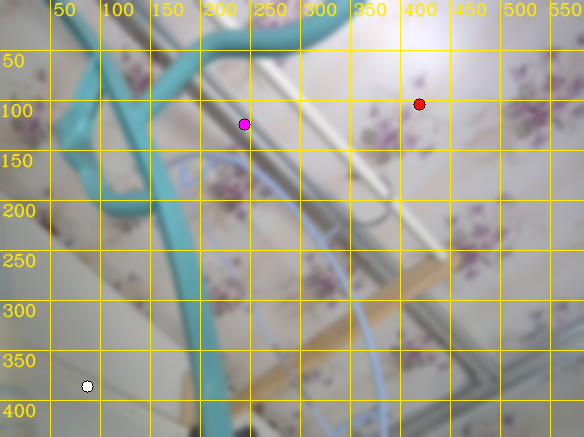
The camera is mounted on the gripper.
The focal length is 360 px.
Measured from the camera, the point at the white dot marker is 18 inches away.
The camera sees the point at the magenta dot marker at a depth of 21 inches.
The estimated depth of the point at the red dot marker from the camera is 23 inches.
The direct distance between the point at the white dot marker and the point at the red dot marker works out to 24 inches.
